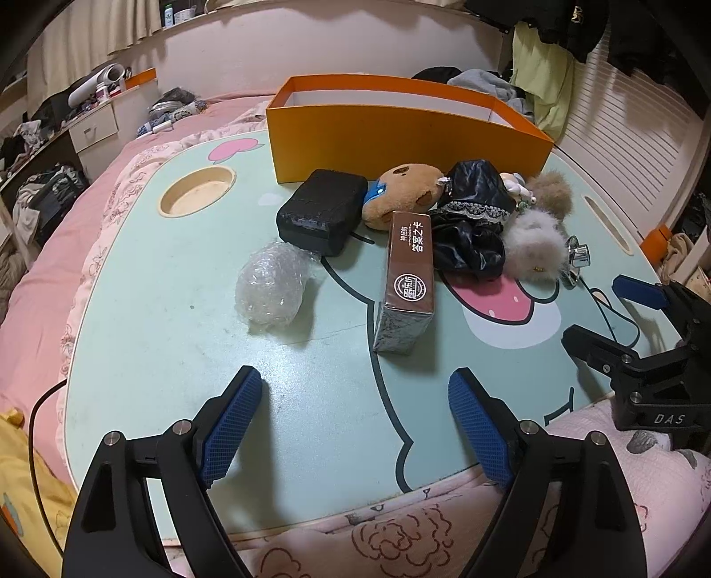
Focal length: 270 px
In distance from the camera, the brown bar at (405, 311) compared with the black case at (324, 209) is closer.
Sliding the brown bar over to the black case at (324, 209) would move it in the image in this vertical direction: up.
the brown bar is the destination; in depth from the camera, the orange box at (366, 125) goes closer
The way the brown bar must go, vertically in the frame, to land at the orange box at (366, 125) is up.
